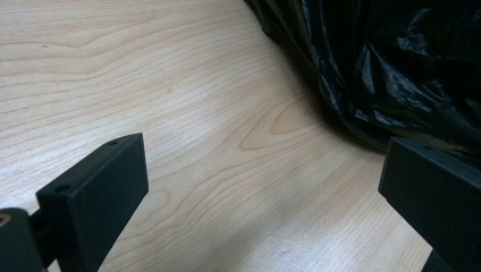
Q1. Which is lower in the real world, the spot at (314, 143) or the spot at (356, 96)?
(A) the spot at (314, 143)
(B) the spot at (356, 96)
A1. A

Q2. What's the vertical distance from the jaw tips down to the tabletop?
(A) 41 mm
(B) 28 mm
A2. A

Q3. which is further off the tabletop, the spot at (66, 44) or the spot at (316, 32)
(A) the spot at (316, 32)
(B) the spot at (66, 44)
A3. A

